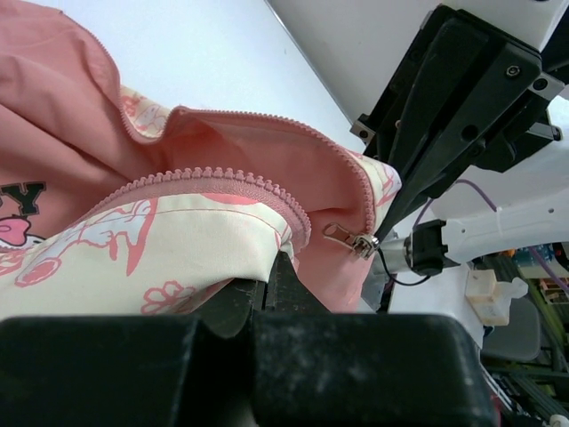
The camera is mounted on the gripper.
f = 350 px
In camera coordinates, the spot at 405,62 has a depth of 0.20m.
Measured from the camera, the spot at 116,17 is 0.42m away.
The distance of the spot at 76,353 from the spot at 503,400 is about 1.21m.
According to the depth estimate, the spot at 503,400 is 0.95m from the camera.
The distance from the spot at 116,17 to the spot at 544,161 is 0.50m.
